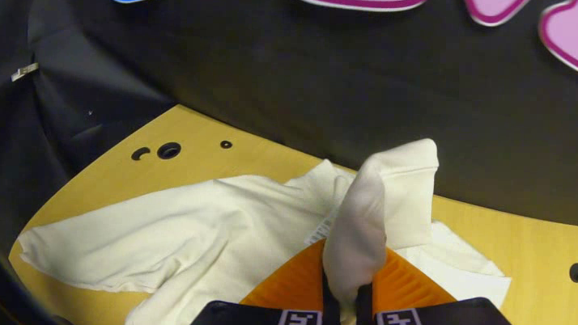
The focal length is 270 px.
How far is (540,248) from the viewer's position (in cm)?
28.4

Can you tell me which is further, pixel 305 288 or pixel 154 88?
pixel 154 88

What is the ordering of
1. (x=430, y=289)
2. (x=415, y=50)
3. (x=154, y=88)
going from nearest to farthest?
(x=430, y=289), (x=415, y=50), (x=154, y=88)

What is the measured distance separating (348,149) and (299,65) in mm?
188

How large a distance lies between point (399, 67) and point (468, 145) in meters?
0.145

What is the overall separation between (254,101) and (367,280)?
1.137ft

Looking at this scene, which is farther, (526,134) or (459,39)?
(526,134)

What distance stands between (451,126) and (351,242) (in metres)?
0.208

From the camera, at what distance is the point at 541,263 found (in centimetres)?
26.3

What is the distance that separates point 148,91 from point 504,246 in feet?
2.863

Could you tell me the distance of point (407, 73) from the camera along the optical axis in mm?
207

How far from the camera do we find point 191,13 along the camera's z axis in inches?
10.22

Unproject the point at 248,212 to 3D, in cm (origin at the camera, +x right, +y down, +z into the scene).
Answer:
(-6.5, 8.7, 39.2)

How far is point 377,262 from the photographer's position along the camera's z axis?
0.111 metres

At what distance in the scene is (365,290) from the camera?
95mm

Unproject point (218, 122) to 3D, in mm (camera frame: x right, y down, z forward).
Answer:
(-166, -100, 585)

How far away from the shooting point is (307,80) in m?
0.286

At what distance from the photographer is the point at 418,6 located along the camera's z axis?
0.466 feet

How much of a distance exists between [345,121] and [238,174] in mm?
241

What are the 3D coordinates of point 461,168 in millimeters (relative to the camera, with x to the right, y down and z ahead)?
(234, 17, 302)

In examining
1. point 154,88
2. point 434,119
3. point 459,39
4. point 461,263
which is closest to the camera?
point 459,39

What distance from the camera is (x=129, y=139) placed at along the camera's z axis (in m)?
0.560
